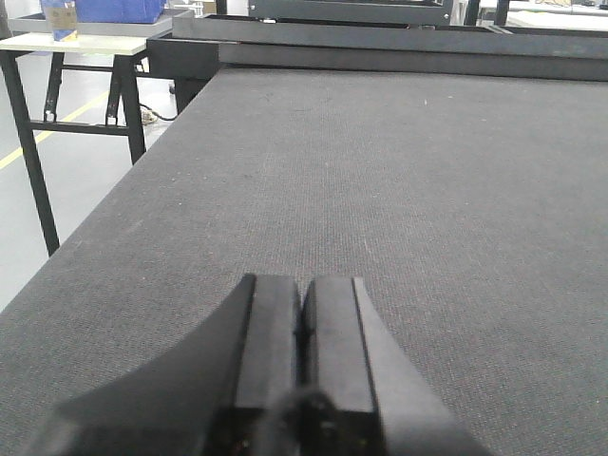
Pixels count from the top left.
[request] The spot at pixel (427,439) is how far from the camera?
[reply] ~6.3cm.
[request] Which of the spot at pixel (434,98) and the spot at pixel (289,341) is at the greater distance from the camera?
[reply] The spot at pixel (434,98).
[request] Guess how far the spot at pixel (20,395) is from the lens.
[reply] ~25.2cm.
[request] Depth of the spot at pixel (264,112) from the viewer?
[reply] ~70.2cm.
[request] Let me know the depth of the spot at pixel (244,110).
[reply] ~70.6cm.
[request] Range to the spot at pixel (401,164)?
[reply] ~53.2cm.
